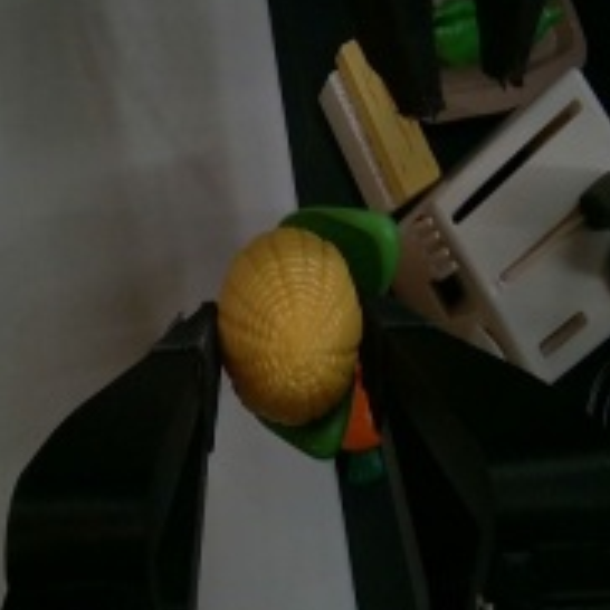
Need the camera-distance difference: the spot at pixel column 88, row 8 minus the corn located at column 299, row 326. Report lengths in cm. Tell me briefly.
Something like 15.0 centimetres.
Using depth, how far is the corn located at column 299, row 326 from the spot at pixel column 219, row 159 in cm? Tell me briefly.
Close to 17.3 centimetres.
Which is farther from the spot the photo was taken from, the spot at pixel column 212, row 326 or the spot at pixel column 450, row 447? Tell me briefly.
Looks like the spot at pixel column 212, row 326.
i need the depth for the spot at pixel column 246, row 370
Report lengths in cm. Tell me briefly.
I'd estimate 12.0 centimetres.
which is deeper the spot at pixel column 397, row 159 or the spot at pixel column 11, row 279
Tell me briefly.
Farther: the spot at pixel column 397, row 159
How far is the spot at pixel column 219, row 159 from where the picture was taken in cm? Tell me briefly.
Looks like 27.3 centimetres.
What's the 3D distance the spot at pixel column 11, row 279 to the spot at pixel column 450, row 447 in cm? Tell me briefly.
I get 21.9 centimetres.
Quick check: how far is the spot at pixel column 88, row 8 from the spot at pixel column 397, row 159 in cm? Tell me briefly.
They're about 17.4 centimetres apart.
